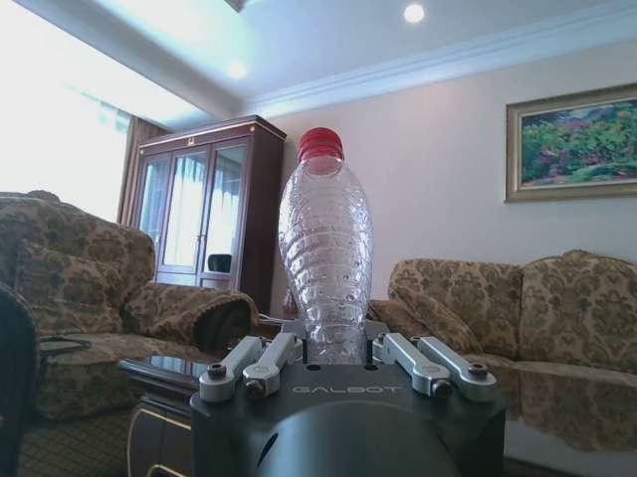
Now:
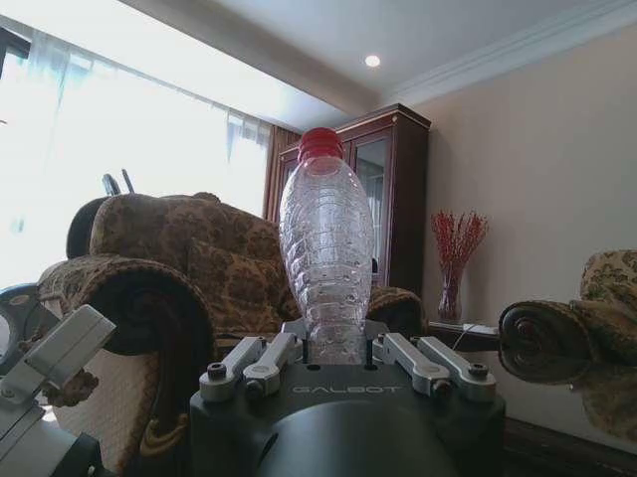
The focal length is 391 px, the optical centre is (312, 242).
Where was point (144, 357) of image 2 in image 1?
out of view
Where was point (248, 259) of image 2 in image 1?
[88, 262]
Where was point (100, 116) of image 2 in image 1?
out of view
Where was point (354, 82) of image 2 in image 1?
[219, 87]
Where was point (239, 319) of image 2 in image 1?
[73, 321]
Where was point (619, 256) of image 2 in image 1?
[414, 263]
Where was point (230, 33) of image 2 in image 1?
[82, 17]
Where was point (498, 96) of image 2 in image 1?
[342, 121]
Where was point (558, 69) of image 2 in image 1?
[387, 106]
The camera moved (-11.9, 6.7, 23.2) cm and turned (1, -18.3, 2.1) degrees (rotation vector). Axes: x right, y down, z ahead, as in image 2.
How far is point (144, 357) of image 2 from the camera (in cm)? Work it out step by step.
Match in image 1: out of view, so can't triangulate
Depth by eye ≈ 91.3 cm
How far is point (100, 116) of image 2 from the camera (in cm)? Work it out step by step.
Match in image 1: out of view, so can't triangulate
Depth by eye ≈ 307.2 cm
